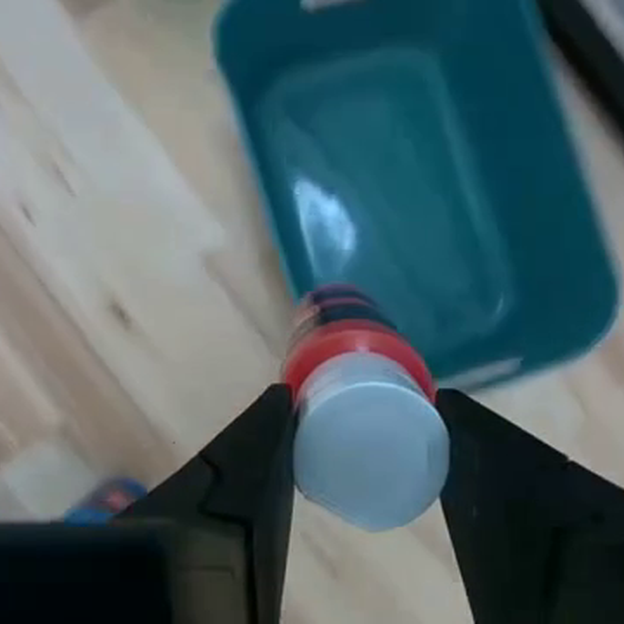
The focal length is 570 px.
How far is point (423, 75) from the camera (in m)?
0.329
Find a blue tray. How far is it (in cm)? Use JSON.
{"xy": [430, 210], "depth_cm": 32.7}
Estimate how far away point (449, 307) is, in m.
0.325
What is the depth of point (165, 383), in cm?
31.0
